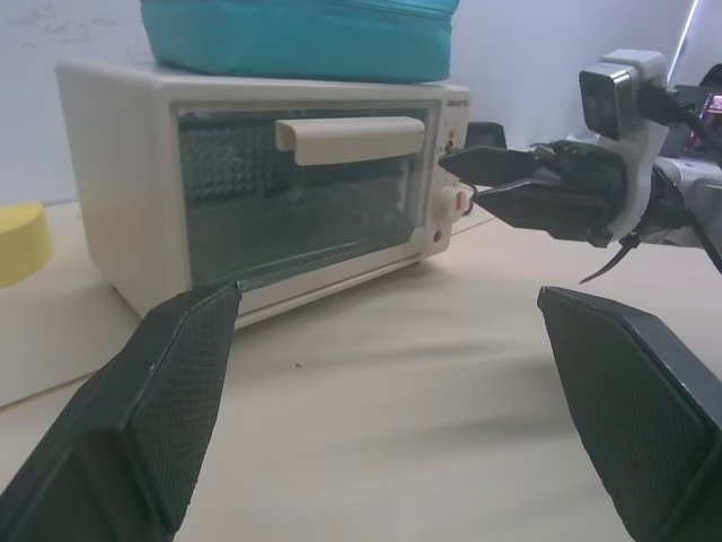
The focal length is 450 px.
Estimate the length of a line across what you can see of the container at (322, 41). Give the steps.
True size ≈ 22.9 cm
Endpoints: (150, 41), (450, 41)
Size in pixels = 450 - 150 = 300 px
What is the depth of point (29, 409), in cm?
25.7
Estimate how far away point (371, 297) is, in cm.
41.9
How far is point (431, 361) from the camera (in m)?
0.336
